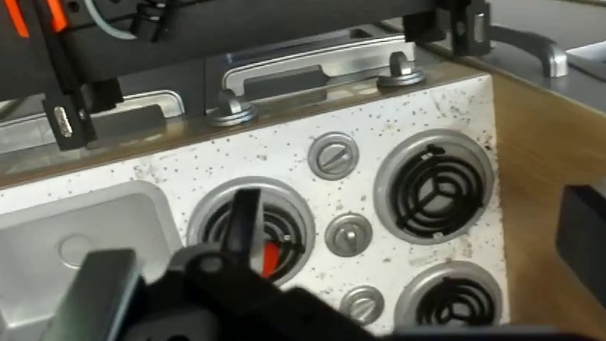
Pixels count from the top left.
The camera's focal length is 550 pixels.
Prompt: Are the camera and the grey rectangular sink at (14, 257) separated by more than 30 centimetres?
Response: Yes.

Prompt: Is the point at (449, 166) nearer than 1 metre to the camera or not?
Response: Yes.

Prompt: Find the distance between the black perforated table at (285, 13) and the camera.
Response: Around 35.3 centimetres.

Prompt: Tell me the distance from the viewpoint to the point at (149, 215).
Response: Around 63.2 centimetres.

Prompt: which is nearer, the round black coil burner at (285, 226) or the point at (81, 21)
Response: The point at (81, 21).

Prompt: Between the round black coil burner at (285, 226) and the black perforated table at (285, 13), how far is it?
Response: Around 27.0 centimetres.

